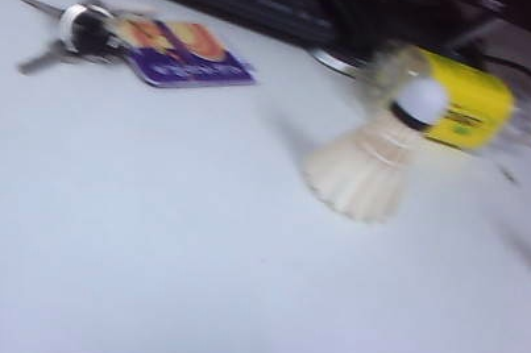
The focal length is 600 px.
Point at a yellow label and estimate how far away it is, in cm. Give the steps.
Position in the image: (481, 107)
Edges: (444, 141), (471, 67)
Span in pixels = √((471 - 444)² + (141 - 67)²) = 79 px
Actual span ≈ 6.1 cm
Distance from the camera = focal length × actual span / span in pixels = 600 × 6.1 / 79 = 46.3 cm
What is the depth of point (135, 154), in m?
0.309
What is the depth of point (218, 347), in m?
0.241
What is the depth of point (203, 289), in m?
0.261
